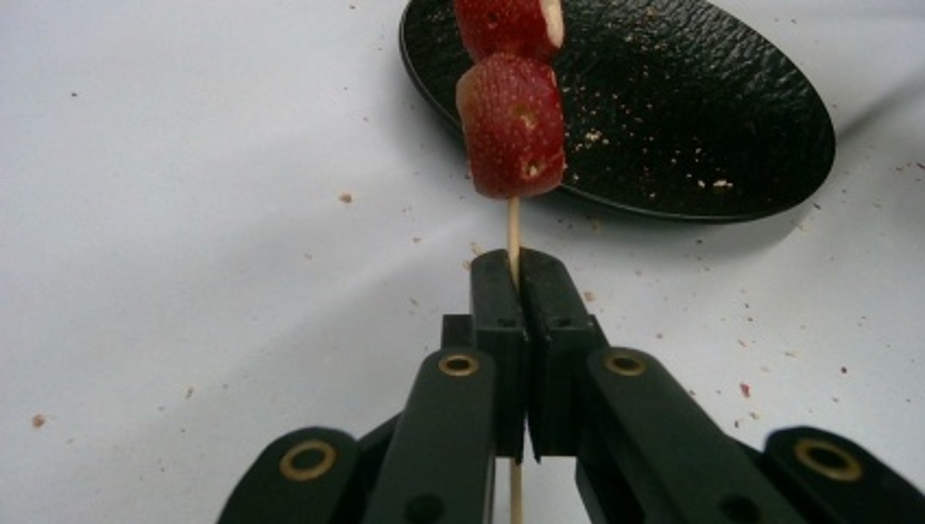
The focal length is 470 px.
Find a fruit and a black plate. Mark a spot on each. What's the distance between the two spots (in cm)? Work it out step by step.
Fruit: pixel (509, 103), depth: about 8.8 cm
Black plate: pixel (701, 136), depth: about 22.1 cm
Difference across the image: about 10.8 cm
Depth difference = 22.1 - 8.8 = 13.3 cm
Distance = sqrt(difference across the image^2 + depth difference^2) = sqrt(10.8^2 + 13.3^2) = 17.1 cm
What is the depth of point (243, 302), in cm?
14.7
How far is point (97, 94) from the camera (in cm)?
19.1
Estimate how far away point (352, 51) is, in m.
0.236
